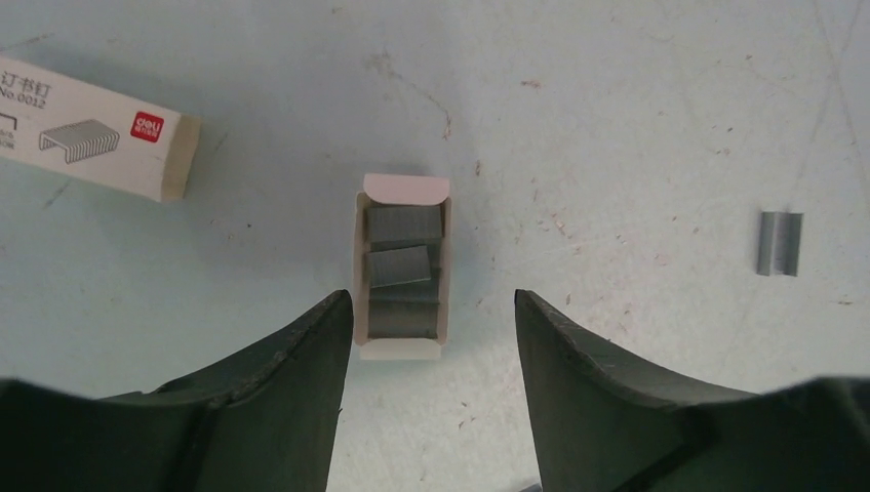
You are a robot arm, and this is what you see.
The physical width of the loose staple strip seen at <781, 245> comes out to 1.6 centimetres.
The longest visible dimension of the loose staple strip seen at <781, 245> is 2.6 centimetres.
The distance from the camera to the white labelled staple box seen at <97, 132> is 13.5 centimetres.
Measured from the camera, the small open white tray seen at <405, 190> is 15.1 centimetres away.
